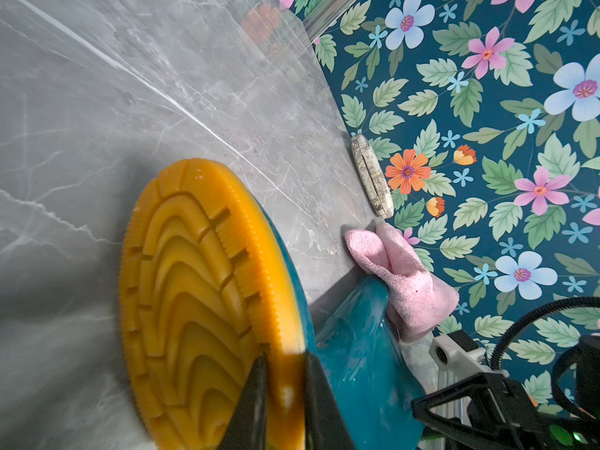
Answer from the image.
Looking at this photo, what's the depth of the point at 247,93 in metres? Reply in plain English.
0.282 m, roughly.

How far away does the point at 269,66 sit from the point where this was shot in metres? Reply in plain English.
Roughly 0.352 m from the viewpoint.

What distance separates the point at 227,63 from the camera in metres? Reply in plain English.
Around 0.271 m.

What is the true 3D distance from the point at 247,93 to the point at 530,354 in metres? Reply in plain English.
0.671 m or so.

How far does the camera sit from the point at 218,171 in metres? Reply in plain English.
That's 0.093 m.

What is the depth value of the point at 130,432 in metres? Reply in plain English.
Somewhere near 0.117 m.

